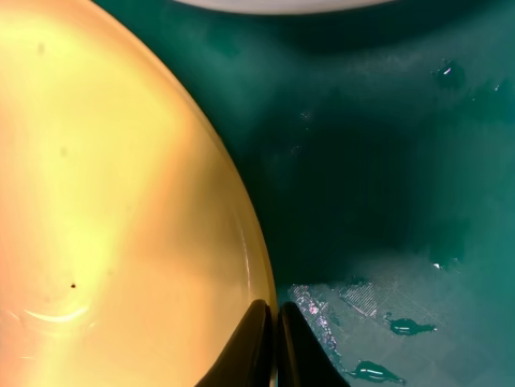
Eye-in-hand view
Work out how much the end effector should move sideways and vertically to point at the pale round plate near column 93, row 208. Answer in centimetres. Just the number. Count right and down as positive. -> (-5.9, -1.9)
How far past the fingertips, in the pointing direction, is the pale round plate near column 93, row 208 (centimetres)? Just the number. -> 3.0
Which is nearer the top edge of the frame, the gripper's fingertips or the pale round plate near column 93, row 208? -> the pale round plate near column 93, row 208
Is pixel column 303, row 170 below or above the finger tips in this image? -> above
